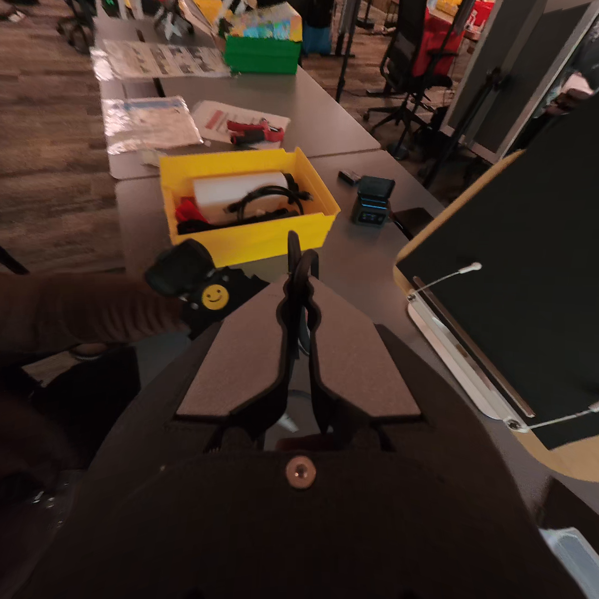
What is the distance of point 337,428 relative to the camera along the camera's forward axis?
2.87 inches

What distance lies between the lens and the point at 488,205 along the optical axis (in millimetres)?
327

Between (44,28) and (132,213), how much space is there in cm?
452.0

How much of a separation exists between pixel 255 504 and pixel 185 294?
0.214 meters

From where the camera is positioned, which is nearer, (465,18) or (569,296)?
(569,296)

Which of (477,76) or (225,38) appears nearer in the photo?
(477,76)

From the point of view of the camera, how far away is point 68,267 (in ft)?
4.180

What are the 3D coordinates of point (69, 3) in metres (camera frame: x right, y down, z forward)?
(-2.537, -3.259, 2.770)

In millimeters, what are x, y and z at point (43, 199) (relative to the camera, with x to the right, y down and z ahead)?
(-1532, -596, 1503)

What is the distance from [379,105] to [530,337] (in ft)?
11.213

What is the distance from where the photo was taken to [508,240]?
0.313 metres

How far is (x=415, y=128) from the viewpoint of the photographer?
262.8 centimetres

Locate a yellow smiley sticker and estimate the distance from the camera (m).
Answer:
(214, 296), 0.246 m

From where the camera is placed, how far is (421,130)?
248.9cm

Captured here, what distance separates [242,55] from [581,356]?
1275 millimetres

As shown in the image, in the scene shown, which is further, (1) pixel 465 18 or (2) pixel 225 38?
(1) pixel 465 18

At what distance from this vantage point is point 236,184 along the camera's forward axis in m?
0.497

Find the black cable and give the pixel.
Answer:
(245, 201)

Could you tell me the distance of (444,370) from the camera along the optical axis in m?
0.422
